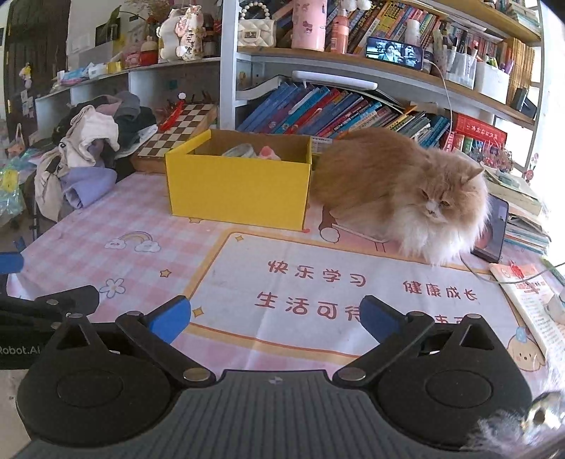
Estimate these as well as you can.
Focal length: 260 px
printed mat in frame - YES.
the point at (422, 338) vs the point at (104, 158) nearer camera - The point at (422, 338).
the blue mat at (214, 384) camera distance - Not visible.
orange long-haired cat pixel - (406, 187)
